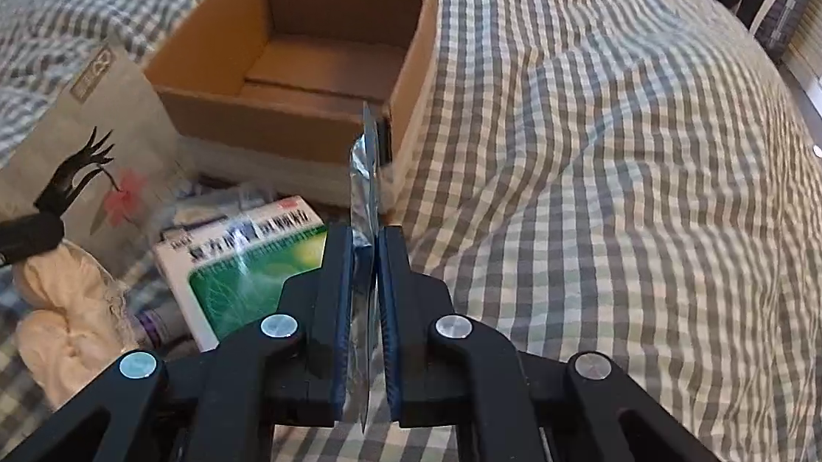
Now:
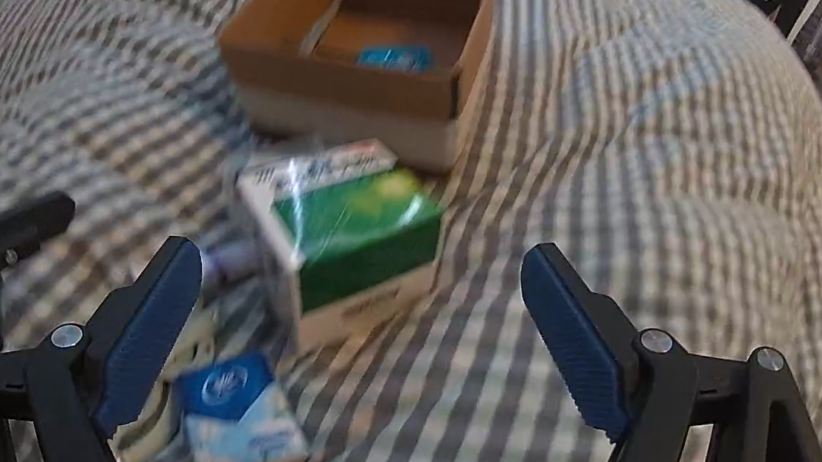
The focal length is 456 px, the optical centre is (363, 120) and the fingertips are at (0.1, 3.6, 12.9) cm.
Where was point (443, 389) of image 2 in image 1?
out of view
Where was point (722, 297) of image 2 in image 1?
[689, 342]
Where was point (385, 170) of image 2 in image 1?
[313, 228]
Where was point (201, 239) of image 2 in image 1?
[134, 300]
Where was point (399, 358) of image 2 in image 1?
[331, 434]
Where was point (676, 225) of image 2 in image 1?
[638, 264]
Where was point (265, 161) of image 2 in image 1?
[190, 214]
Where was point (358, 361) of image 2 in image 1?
[291, 436]
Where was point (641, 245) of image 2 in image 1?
[600, 290]
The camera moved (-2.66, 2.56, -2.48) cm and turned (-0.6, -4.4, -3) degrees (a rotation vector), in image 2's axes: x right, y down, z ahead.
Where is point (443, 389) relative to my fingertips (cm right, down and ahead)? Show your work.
Match in image 1: out of view, so can't triangulate
Depth ≈ 18.3 cm
Right of the camera ≈ 3.7 cm
Down from the camera ≈ 12.5 cm
Offset = (right, down, depth) - fingertips = (3.7, 12.5, 18.3) - (0.1, 3.6, 12.9) = (3.6, 8.9, 5.4) cm
Between the fingers? no
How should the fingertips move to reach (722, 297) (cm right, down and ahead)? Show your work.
Match in image 1: (689, 342)
Lens distortion: too large to triangulate
Depth ≈ 19.3 cm
Right of the camera ≈ 21.4 cm
Down from the camera ≈ 10.6 cm
Offset = (right, down, depth) - fingertips = (21.4, 10.6, 19.3) - (0.1, 3.6, 12.9) = (21.3, 7.0, 6.4) cm
Between the fingers? no
